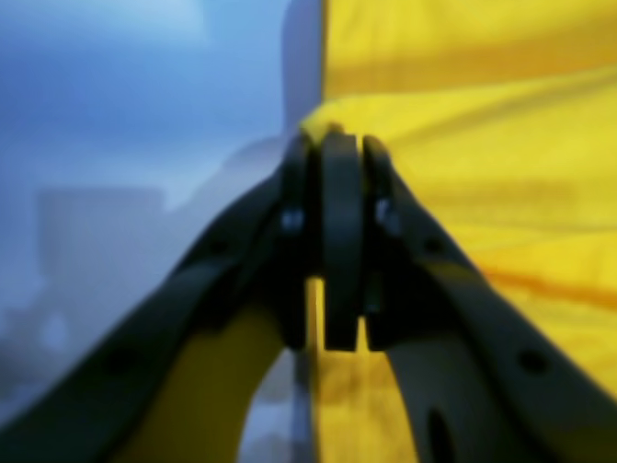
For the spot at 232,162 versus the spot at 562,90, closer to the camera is the spot at 562,90.
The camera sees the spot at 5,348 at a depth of 9 in.
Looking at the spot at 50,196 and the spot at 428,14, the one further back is the spot at 50,196.
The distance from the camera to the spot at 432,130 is 6 in.
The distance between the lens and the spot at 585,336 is 7 in.
